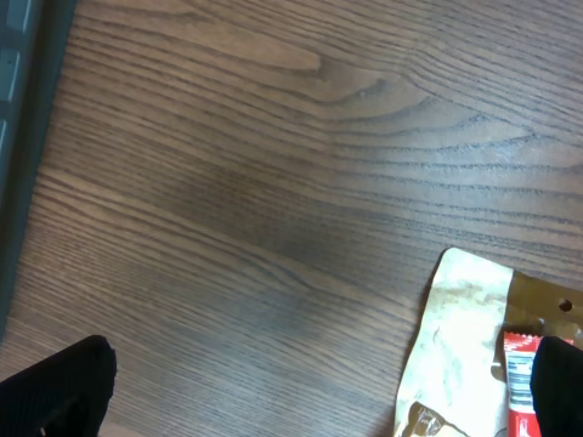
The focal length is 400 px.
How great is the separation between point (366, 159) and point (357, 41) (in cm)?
6.9

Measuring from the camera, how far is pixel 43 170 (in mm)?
271

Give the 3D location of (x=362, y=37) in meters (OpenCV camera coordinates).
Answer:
(0.042, -0.106, 0.228)

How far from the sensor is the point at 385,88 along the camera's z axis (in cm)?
23.0

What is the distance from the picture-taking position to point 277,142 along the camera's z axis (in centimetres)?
24.4

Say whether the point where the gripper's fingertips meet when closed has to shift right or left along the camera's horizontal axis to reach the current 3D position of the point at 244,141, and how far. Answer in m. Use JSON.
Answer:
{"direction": "left", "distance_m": 0.034}

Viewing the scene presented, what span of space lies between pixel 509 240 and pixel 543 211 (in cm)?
2.6

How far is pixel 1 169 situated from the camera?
26.0 cm

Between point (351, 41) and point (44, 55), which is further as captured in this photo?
point (44, 55)

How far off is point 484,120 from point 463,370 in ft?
0.506

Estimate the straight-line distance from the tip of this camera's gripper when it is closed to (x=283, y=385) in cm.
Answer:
18.8

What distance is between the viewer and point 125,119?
25.7 cm

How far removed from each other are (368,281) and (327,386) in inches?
3.07

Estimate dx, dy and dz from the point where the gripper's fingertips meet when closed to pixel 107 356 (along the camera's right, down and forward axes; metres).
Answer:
(-0.049, -0.002, 0.000)

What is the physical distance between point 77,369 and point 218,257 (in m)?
0.177

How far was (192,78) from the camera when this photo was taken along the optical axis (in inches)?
9.73

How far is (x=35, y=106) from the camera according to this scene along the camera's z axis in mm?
259

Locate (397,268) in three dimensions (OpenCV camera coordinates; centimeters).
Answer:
(6.7, 3.2, 24.3)

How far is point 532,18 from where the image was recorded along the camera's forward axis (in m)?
0.212

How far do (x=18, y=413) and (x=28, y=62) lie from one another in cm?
25.2

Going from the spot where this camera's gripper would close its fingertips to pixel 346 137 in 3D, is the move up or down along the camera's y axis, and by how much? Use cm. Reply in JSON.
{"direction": "up", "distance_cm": 8.3}

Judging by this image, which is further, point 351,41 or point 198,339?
point 198,339

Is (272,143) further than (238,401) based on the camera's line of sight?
No

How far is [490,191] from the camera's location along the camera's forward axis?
0.228 meters

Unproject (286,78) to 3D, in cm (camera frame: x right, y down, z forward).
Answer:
(-0.3, -8.4, 23.8)
